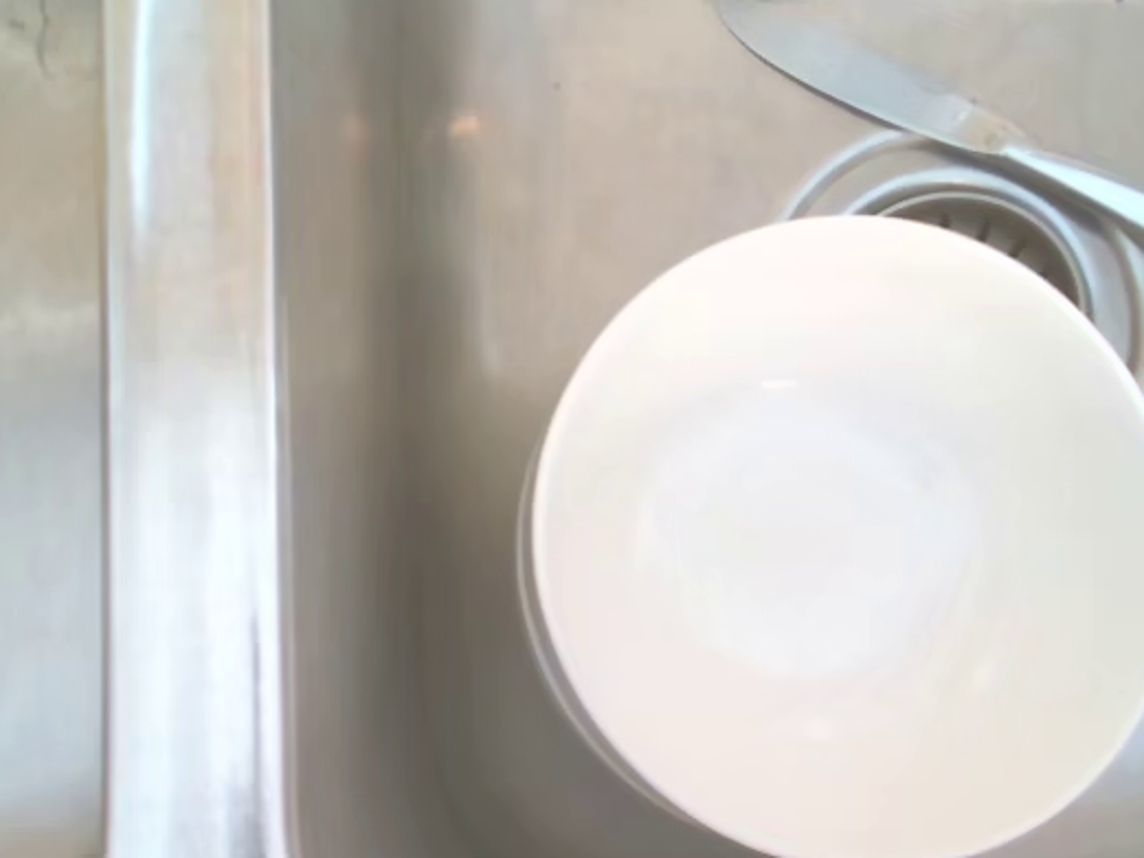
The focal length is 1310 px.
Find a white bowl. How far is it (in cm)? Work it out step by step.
Position in the image: (855, 545)
Edge pixels: (714, 831), (1003, 254)
Span in the image = √((1003 − 714)² + (831 − 254)²) = 645 px
Real span ≈ 16.1 cm
Depth = focal length × real span / span in the image = 1310 × 16.1 / 645 = 32.7 cm
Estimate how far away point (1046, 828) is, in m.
0.437
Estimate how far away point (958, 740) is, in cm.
34.1
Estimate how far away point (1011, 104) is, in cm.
45.4
